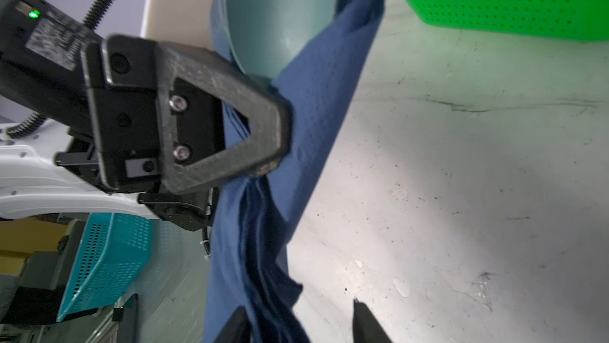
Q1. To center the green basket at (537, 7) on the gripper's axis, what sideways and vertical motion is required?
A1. It's 183 mm to the right and 114 mm up in the gripper's frame.

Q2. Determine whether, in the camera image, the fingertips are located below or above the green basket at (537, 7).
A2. The fingertips appear below the green basket at (537, 7) in the camera image.

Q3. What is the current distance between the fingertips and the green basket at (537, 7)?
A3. I'd put it at 264 mm.

